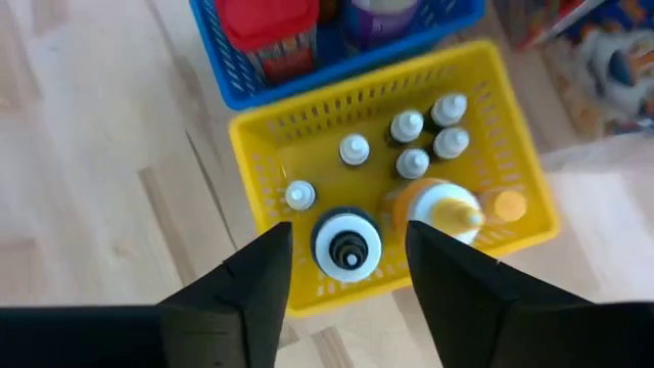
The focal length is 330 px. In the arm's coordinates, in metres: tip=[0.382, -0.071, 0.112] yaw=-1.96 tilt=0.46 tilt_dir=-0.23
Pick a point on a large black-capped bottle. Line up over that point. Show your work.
Large black-capped bottle: at (348, 248)
Where the gripper would land: (356, 234)
Offset right in the picture: about -0.003 m
Offset up in the picture: about -0.006 m
Picture right, in the arm's axes = (cos(yaw), sin(yaw)) = (cos(-1.96), sin(-1.96)) = (-0.379, -0.925)
Picture up, in the arm's axes = (-sin(yaw), cos(yaw)) = (0.925, -0.379)
Move = offset right * picture right + offset up * picture up = -0.003 * (-0.379, -0.925) + (-0.006) * (0.925, -0.379) = (-0.004, 0.005) m
Target = tip + move = (0.382, -0.071) + (-0.004, 0.005) = (0.378, -0.066) m
Distance to move = sqrt((-0.004)^2 + 0.005^2) = 0.006 m
Lined up before the move (within 0.02 m)? 0.006 < 0.02, so yes
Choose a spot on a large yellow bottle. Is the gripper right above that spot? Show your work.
Large yellow bottle: at (440, 209)
Where the gripper would land: (356, 234)
Offset right in the picture: about 0.033 m
Offset up in the picture: about 0.009 m
Picture right, in the arm's axes = (cos(yaw), sin(yaw)) = (cos(-1.96), sin(-1.96)) = (-0.379, -0.925)
Picture up, in the arm's axes = (-sin(yaw), cos(yaw)) = (0.925, -0.379)
Move = offset right * picture right + offset up * picture up = 0.033 * (-0.379, -0.925) + 0.009 * (0.925, -0.379) = (-0.004, -0.034) m
Target = tip + move = (0.382, -0.071) + (-0.004, -0.034) = (0.378, -0.105) m
Distance to move = sqrt((-0.004)^2 + (-0.034)^2) = 0.034 m
Lined up (within 0.02 m)? 0.034 >= 0.02, so no
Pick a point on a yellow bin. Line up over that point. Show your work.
Yellow bin: at (306, 153)
Where the gripper would land: (356, 234)
Offset right in the picture: about -0.033 m
Offset up in the picture: about 0.049 m
Picture right, in the arm's axes = (cos(yaw), sin(yaw)) = (cos(-1.96), sin(-1.96)) = (-0.379, -0.925)
Picture up, in the arm's axes = (-sin(yaw), cos(yaw)) = (0.925, -0.379)
Move = offset right * picture right + offset up * picture up = -0.033 * (-0.379, -0.925) + 0.049 * (0.925, -0.379) = (0.058, 0.012) m
Target = tip + move = (0.382, -0.071) + (0.058, 0.012) = (0.440, -0.059) m
Distance to move = sqrt(0.058^2 + 0.012^2) = 0.059 m
Lined up before the move (within 0.02 m)? 0.059 >= 0.02, so no
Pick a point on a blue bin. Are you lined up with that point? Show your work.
Blue bin: at (306, 83)
Where the gripper would land: (356, 234)
Offset right in the picture: about -0.026 m
Offset up in the picture: about 0.078 m
Picture right, in the arm's axes = (cos(yaw), sin(yaw)) = (cos(-1.96), sin(-1.96)) = (-0.379, -0.925)
Picture up, in the arm's axes = (-sin(yaw), cos(yaw)) = (0.925, -0.379)
Move = offset right * picture right + offset up * picture up = -0.026 * (-0.379, -0.925) + 0.078 * (0.925, -0.379) = (0.082, -0.006) m
Target = tip + move = (0.382, -0.071) + (0.082, -0.006) = (0.464, -0.077) m
Distance to move = sqrt(0.082^2 + (-0.006)^2) = 0.082 m
Lined up (within 0.02 m)? 0.082 >= 0.02, so no
